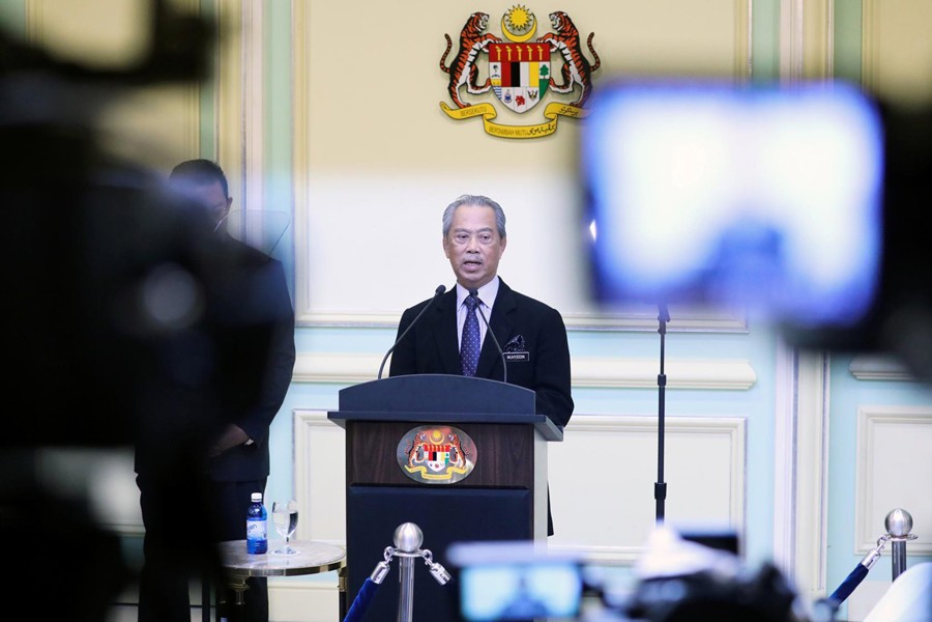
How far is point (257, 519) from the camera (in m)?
6.209
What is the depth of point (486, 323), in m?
5.887
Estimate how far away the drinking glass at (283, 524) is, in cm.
690.2
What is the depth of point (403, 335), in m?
5.930
